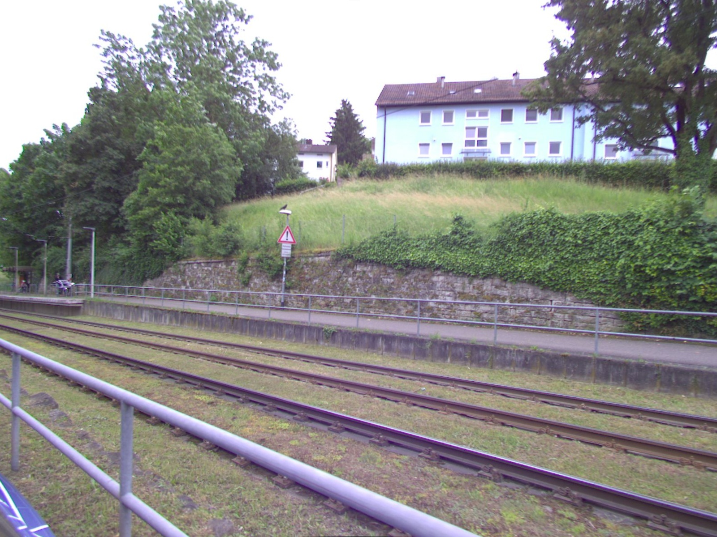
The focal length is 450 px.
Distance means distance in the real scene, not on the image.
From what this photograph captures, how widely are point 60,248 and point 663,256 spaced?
2107 inches

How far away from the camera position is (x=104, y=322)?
2356cm

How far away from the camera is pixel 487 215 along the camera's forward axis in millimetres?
16237

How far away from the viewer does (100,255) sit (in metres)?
33.5

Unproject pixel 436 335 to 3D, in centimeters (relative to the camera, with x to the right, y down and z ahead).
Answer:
(184, 155, 1055)

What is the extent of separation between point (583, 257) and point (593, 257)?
234 mm

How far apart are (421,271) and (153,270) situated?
1873 cm

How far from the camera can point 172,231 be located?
83.7 feet

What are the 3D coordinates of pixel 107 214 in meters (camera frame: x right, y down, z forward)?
(-17.72, -3.74, 31.55)

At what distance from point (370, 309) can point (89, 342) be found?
32.9ft

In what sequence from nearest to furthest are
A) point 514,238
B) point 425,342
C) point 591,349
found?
point 591,349, point 425,342, point 514,238

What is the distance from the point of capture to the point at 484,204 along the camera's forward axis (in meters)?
19.0

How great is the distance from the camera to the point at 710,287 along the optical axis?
9174mm

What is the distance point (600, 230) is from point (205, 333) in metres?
13.8

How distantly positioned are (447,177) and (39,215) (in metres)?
43.7

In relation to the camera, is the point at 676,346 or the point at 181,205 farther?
the point at 181,205

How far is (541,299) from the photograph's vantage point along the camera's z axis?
11.8 metres

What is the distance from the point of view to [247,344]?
14.4 metres

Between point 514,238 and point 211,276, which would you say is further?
point 211,276

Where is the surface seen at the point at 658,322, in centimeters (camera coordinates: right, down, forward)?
(658, 115, 980)

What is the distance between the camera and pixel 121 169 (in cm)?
3417

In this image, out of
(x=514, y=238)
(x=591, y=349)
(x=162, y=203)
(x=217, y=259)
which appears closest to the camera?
(x=591, y=349)

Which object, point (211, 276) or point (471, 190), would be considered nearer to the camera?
point (211, 276)
